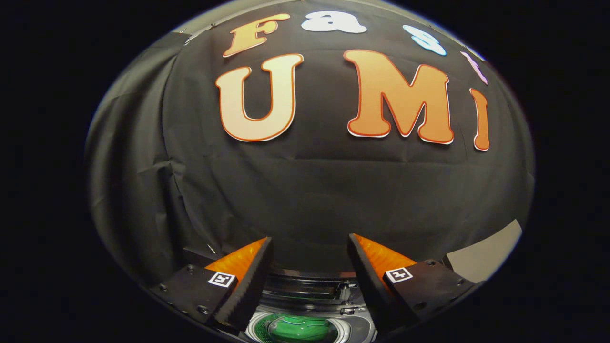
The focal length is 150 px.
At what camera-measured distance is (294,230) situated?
540 mm

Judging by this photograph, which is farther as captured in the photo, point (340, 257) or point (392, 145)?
point (340, 257)

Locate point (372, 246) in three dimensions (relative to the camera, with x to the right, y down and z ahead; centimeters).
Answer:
(5.5, 7.3, 11.2)

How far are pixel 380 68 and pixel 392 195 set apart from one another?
17.46 inches

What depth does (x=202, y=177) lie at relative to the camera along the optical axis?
52.9 cm

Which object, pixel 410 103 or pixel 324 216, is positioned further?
pixel 324 216

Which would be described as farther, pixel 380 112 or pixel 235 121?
pixel 235 121

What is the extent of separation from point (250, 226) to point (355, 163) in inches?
19.91

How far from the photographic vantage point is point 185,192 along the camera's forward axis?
1.627ft

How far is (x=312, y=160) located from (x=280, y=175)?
0.111 m

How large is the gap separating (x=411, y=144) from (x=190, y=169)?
31.65 inches

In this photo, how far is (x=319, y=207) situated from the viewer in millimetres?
481

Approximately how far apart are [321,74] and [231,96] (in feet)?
1.000

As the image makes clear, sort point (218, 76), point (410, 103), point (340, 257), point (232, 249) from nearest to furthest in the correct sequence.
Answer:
point (410, 103) → point (218, 76) → point (340, 257) → point (232, 249)

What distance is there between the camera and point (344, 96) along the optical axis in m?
0.349

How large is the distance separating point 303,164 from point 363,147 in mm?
177

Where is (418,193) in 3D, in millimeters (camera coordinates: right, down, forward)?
(357, 72, 405)

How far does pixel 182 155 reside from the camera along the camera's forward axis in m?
0.469

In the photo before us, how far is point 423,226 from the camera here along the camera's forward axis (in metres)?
0.445

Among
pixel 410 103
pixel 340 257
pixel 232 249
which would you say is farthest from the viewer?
pixel 232 249

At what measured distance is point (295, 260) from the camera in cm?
61.2

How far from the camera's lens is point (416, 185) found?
0.398m

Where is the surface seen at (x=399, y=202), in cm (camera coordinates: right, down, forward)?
(29.2, 10.6, 42.8)
